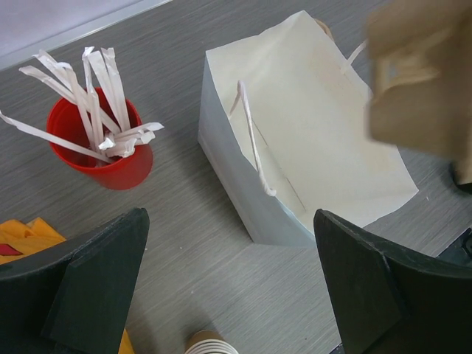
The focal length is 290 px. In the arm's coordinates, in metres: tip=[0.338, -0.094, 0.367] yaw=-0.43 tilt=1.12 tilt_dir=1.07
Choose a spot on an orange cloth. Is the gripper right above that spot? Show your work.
Orange cloth: at (22, 240)
Spot straight below the gripper: (201, 237)
Error right in the image ≈ -0.249 m
Error up in the image ≈ -0.006 m
Image right, in the arm's axes = (cos(yaw), sin(yaw)) = (cos(-0.43), sin(-0.43)) = (0.909, -0.417)
Image up, in the arm's axes = (-sin(yaw), cos(yaw)) = (0.417, 0.909)
Move = error right · image right + error up · image up = -0.249 · (0.909, -0.417) + (-0.006) · (0.417, 0.909) = (-0.229, 0.098) m
Target = tip + move = (0.338, -0.094) + (-0.229, 0.098) = (0.109, 0.004) m
Length of the move = √((-0.229)² + 0.098²) = 0.249 m
Lined up (within 0.02 m)? 0.249 ≥ 0.02, so no
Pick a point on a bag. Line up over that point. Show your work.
Bag: at (289, 187)
Spot straight below the gripper: (201, 237)
Error right in the image ≈ 0.157 m
Error up in the image ≈ 0.089 m
Image right, in the arm's axes = (cos(yaw), sin(yaw)) = (cos(-0.43), sin(-0.43)) = (0.909, -0.417)
Image up, in the arm's axes = (-sin(yaw), cos(yaw)) = (0.417, 0.909)
Move = error right · image right + error up · image up = 0.157 · (0.909, -0.417) + 0.089 · (0.417, 0.909) = (0.180, 0.015) m
Target = tip + move = (0.338, -0.094) + (0.180, 0.015) = (0.518, -0.079) m
Length of the move = √(0.180² + 0.015²) = 0.181 m
Lined up to begin with (within 0.02 m)? 0.181 ≥ 0.02, so no
